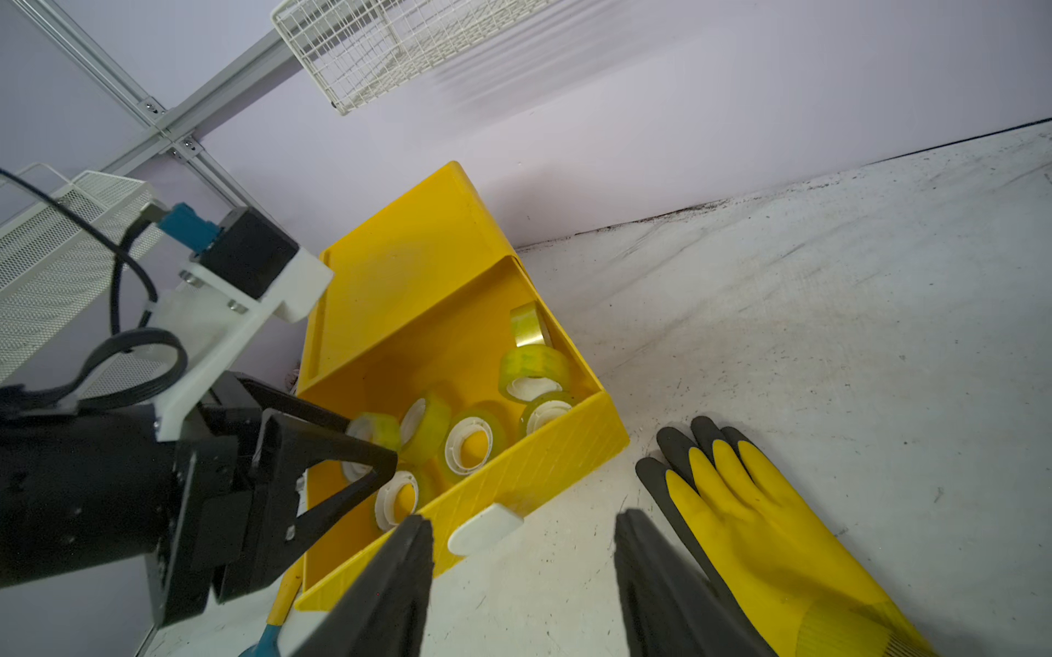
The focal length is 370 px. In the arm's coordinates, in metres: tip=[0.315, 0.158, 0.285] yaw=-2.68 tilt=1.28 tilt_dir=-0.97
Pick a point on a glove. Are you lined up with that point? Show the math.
Glove: pixel (769, 523)
Where the gripper would land if lowered vertically: (680, 652)
Gap right in the picture ≈ 0.084 m
Gap up in the picture ≈ 0.062 m
Picture right, in the arm's axes = (cos(yaw), sin(yaw)) = (cos(-2.68), sin(-2.68)) = (-0.895, -0.445)
Picture up, in the arm's axes = (-sin(yaw), cos(yaw)) = (0.445, -0.895)
Move = gap right × picture right + gap up × picture up = 0.084 × (-0.895, -0.445) + 0.062 × (0.445, -0.895) = (-0.048, -0.093) m
New position = tip + move = (0.315, 0.158) + (-0.048, -0.093) = (0.267, 0.065) m
Length of the move = √((-0.048)² + (-0.093)²) = 0.105 m
Lined up (within 0.02 m)? 0.105 ≥ 0.02, so no
